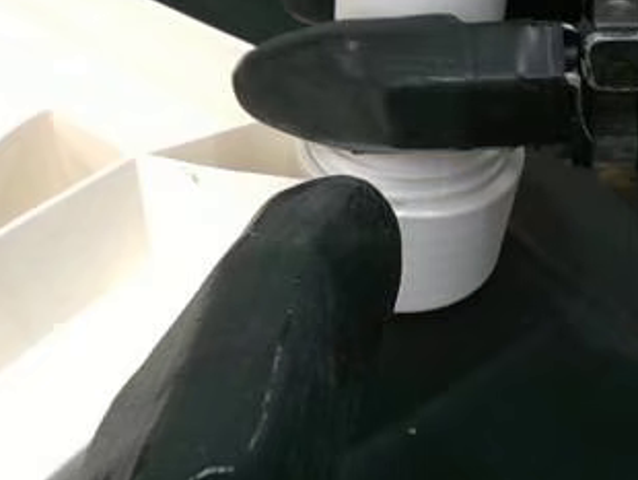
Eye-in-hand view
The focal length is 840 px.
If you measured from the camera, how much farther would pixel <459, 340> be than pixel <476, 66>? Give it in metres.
Approx. 0.080 m

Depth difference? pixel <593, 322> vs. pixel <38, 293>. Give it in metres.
Approx. 0.063 m

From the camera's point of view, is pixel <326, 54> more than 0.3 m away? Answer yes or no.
No

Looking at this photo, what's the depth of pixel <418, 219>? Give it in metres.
Approx. 0.170 m

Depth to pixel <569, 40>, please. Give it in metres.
Approx. 0.138 m

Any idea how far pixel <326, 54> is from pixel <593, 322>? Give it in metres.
Approx. 0.114 m

